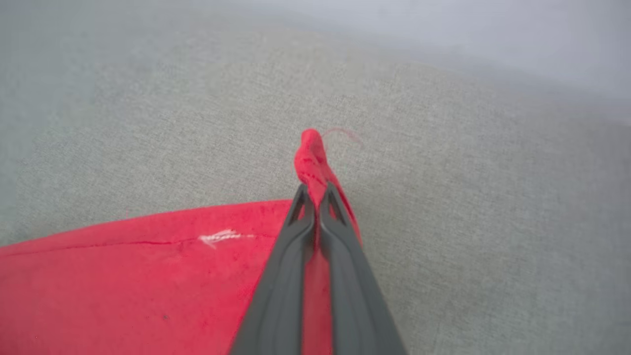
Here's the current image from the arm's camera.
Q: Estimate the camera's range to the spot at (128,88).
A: Approximately 0.268 meters.
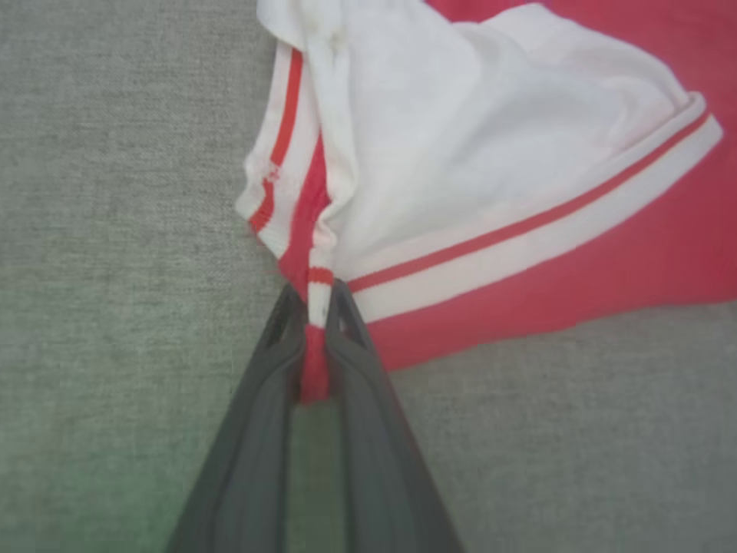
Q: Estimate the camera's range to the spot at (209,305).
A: Approximately 0.098 meters.
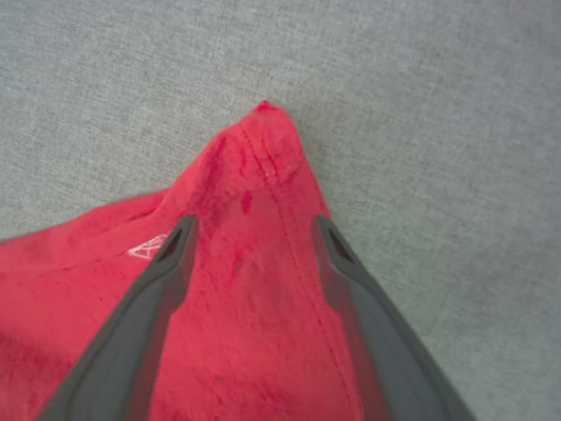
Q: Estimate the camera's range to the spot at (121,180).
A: Approximately 0.125 meters.
